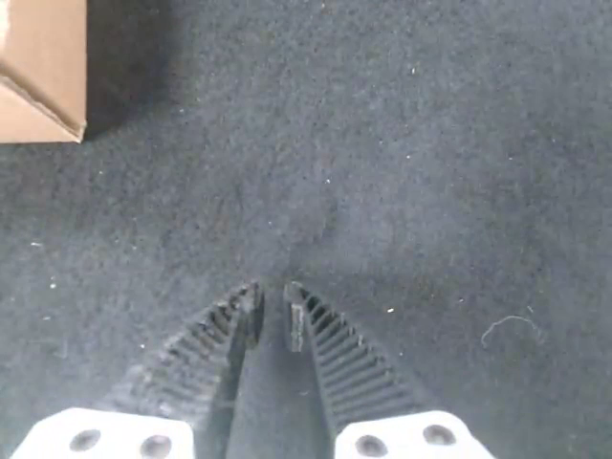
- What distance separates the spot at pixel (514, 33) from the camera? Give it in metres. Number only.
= 0.164
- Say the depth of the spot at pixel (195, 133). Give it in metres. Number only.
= 0.145
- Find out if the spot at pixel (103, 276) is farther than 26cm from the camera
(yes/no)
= no
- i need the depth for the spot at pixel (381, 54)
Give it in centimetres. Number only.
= 15.5
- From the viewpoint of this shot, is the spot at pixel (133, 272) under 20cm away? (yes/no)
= yes
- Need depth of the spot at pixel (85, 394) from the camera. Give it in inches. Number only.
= 5.1
